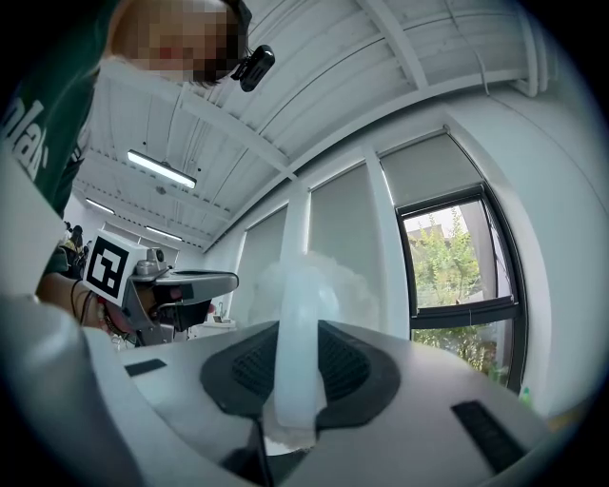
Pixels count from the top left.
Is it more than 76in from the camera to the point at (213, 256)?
Yes.
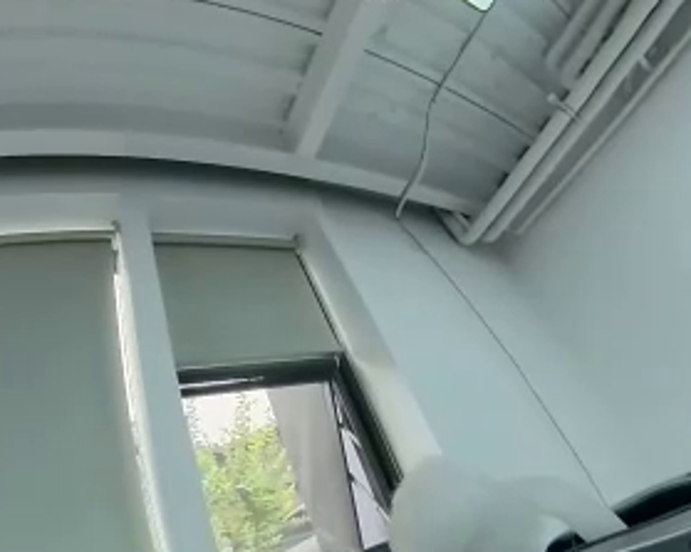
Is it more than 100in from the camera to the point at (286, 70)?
No.
